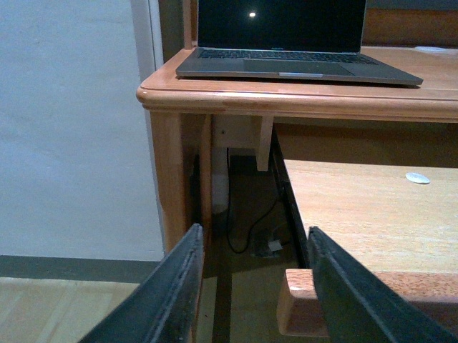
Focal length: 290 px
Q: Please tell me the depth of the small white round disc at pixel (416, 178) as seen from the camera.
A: 32.8 cm.
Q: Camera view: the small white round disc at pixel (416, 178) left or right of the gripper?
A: Right.
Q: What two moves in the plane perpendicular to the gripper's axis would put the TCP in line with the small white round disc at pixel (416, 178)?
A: 20.8 cm to the right and 9.7 cm down.
